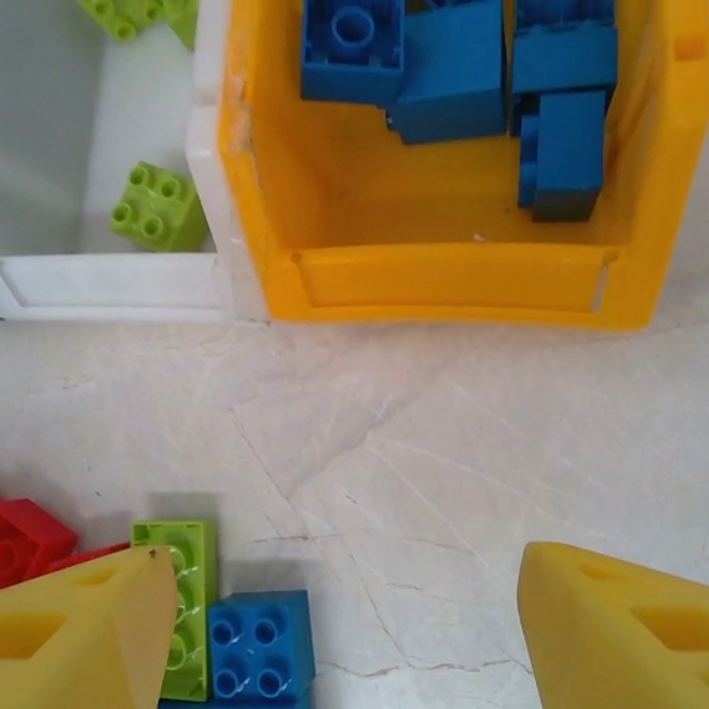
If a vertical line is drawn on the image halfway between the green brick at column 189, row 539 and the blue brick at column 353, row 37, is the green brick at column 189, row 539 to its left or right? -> Left
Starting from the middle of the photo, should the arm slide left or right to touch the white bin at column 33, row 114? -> Left
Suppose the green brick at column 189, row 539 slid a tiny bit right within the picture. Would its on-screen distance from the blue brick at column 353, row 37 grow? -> No
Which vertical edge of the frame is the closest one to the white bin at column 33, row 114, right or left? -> Left
